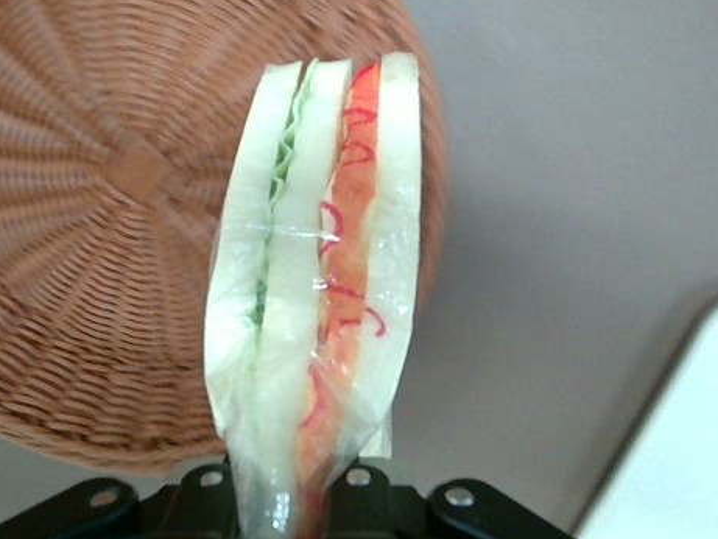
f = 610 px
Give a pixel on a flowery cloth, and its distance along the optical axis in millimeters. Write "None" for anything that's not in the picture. None
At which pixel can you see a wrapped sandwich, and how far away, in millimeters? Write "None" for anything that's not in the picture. (318, 323), 136 mm
